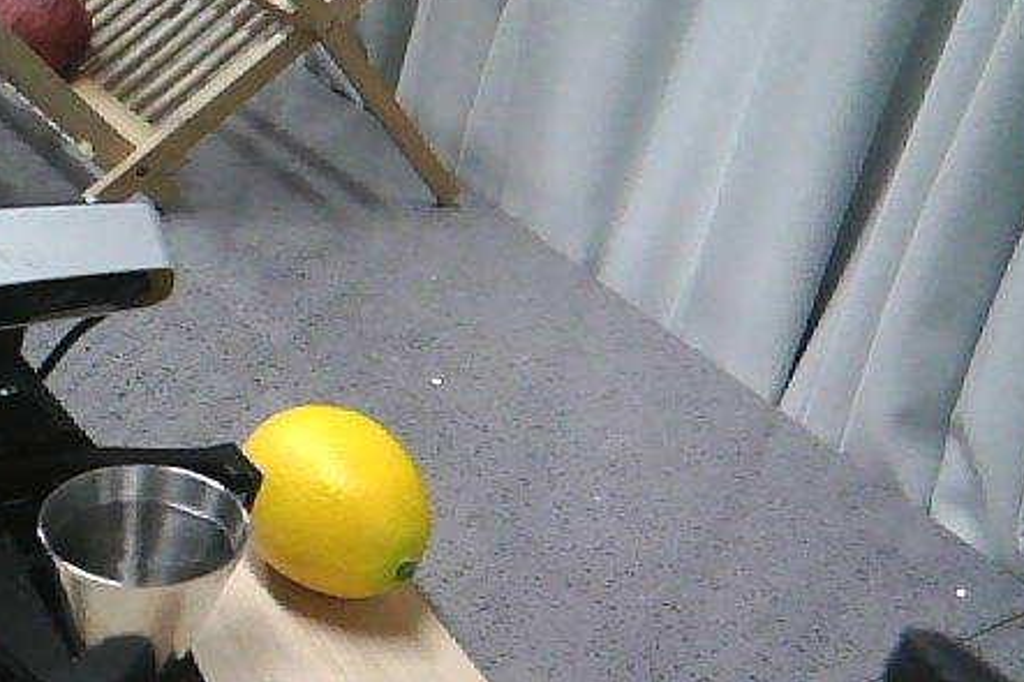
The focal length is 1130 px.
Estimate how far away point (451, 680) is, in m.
0.413
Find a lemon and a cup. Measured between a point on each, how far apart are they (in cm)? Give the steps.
Lemon: pixel (338, 514), depth ≈ 39.8 cm
Cup: pixel (144, 542), depth ≈ 28.1 cm
Difference in the image plane ≈ 2.7 cm
Depth difference = 39.8 - 28.1 = 11.7 cm
Distance = sqrt(difference in the image plane^2 + depth difference^2) = sqrt(2.7^2 + 11.7^2) = 12.0 cm
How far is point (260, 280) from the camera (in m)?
0.703
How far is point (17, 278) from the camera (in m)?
0.252
